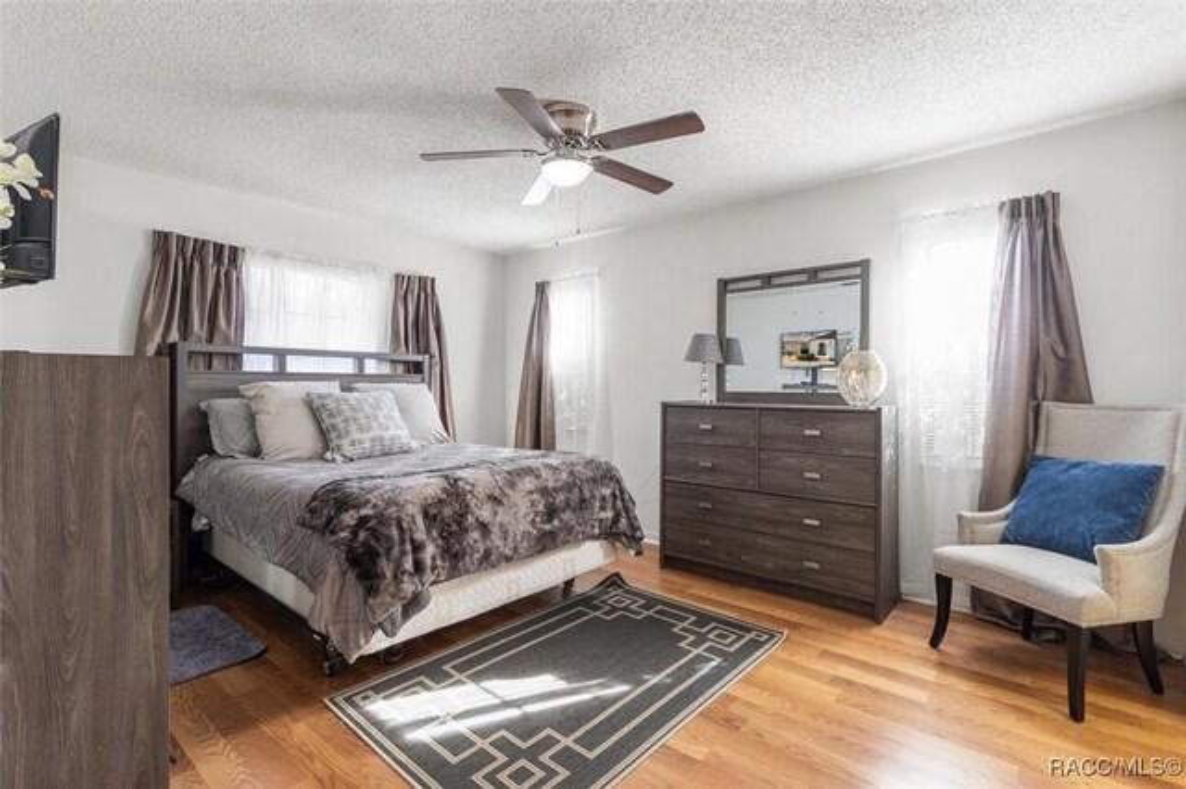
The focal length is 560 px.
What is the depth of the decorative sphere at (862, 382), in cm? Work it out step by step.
Endpoints: (861, 349), (861, 408)
Actual size ~ 33.9 cm
Apparent size = 408 - 349 = 59 px
Depth = focal length * actual size / apparent size = 560 * 33.9 / 59 = 321.8 cm
